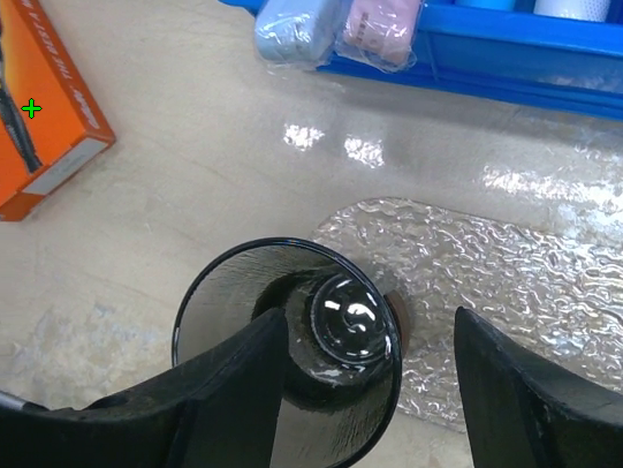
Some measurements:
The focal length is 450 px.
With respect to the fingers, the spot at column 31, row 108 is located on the left.
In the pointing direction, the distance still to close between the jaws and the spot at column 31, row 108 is 170 millimetres.
